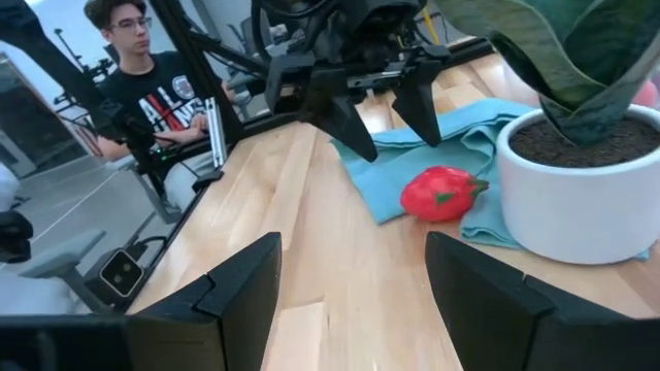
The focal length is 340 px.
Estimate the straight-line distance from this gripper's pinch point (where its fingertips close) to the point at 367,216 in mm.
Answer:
251

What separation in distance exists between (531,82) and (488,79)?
0.388 m

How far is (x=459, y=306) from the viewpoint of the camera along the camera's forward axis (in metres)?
0.086

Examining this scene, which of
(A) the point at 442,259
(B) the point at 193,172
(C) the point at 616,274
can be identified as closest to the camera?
(A) the point at 442,259

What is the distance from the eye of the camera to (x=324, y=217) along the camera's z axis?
386mm

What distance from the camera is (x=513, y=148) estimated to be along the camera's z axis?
0.238 m

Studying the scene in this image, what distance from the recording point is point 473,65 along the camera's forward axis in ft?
1.999

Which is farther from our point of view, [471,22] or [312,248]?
[312,248]

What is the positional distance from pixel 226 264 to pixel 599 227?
22.7 cm

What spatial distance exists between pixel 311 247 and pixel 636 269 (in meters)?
0.253

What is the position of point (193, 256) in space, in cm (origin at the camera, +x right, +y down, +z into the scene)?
(-17.0, 8.9, 43.0)

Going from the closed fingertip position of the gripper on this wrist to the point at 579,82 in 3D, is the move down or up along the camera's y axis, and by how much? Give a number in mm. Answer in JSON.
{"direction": "up", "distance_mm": 73}

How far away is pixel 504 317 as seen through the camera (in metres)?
0.069

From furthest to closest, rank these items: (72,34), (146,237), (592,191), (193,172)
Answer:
(72,34)
(193,172)
(146,237)
(592,191)

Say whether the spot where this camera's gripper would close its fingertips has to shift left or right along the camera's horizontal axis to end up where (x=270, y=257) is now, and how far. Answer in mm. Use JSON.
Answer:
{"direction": "left", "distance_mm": 25}

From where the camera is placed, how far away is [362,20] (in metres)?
0.267

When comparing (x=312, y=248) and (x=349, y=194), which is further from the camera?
(x=349, y=194)

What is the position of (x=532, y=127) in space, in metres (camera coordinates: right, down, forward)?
(0.157, -0.045, 0.251)

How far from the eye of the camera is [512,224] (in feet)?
0.829

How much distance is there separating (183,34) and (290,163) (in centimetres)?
33.6

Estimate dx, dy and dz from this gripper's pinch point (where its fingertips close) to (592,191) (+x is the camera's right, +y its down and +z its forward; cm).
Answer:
(14.3, -1.6, 8.0)

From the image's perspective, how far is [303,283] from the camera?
1.011ft

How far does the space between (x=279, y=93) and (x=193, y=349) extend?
24.9cm

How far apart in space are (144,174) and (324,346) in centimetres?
75.3

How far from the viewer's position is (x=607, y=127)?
0.197 m

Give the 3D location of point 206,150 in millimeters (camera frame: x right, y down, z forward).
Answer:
(-281, -85, 793)

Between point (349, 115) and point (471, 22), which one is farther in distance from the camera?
point (349, 115)
